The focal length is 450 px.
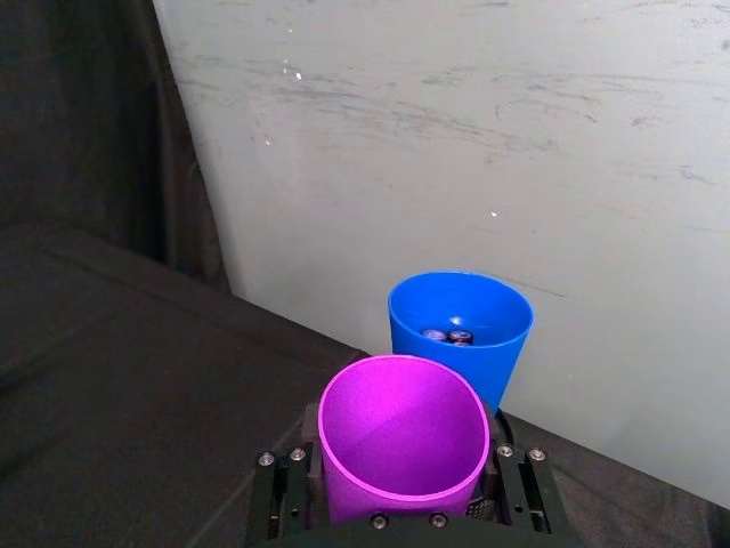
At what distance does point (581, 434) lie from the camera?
26.44 inches

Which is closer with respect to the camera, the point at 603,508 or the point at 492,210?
the point at 603,508

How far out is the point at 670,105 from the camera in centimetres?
42.3

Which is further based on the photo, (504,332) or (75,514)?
(75,514)

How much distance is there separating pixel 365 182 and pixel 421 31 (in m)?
0.22

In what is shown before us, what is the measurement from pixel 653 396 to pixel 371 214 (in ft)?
1.51

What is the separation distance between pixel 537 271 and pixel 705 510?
0.33 metres

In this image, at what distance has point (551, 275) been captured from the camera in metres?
0.58

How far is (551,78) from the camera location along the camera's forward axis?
47.0cm

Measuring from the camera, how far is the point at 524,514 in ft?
0.39

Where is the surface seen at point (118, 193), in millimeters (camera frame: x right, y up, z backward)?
(-408, 135, -740)

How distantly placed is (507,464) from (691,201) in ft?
1.46

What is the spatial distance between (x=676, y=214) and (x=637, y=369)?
215 mm

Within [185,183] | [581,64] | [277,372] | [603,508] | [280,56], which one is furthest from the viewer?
[185,183]

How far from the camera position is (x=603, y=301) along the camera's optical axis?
1.813 ft

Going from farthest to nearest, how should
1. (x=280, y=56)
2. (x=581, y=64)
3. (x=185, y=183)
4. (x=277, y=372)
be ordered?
1. (x=185, y=183)
2. (x=280, y=56)
3. (x=581, y=64)
4. (x=277, y=372)

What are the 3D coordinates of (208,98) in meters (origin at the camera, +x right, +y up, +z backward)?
(-0.279, 0.315, -0.800)

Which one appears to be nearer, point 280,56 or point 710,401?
point 710,401

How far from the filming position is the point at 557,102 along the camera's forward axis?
0.48 m

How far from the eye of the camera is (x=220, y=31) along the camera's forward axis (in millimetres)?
709

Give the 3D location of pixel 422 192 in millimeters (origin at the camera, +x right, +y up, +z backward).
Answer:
(82, 116, -631)

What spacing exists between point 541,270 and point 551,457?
0.984 ft

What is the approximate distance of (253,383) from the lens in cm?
40.2
